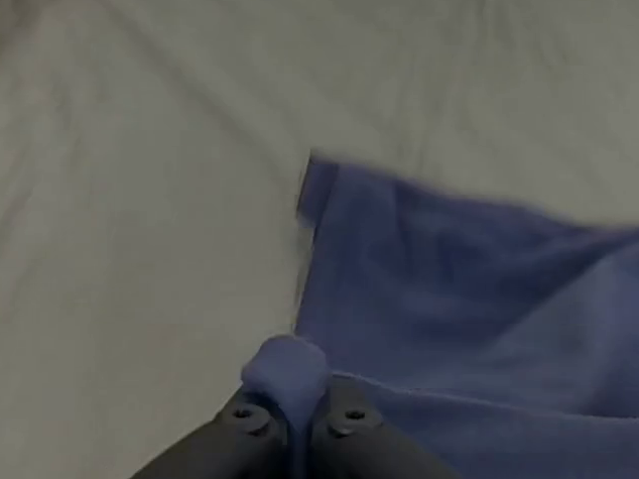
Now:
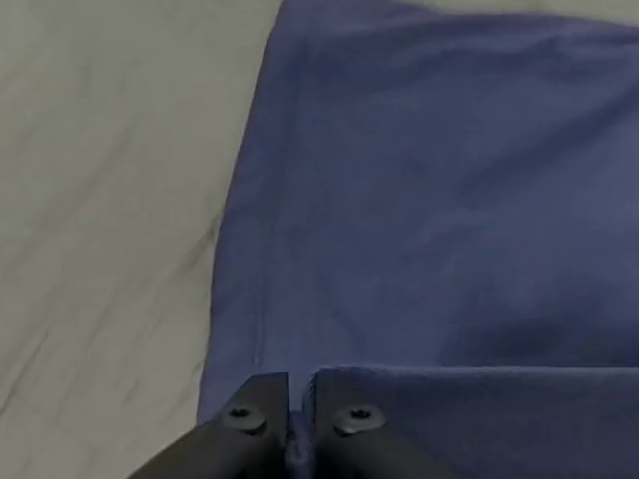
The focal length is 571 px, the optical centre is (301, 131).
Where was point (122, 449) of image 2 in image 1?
out of view
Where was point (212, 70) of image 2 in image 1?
[227, 263]
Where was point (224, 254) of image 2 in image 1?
hidden
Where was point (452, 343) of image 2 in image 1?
out of view
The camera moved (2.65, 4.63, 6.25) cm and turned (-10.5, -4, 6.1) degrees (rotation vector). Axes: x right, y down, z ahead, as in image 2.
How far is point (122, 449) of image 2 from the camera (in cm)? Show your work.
Match in image 1: out of view, so can't triangulate
Depth by eye ≈ 15.7 cm
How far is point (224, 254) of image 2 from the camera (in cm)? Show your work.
Match in image 1: hidden, so can't triangulate
Depth by eye ≈ 20.0 cm
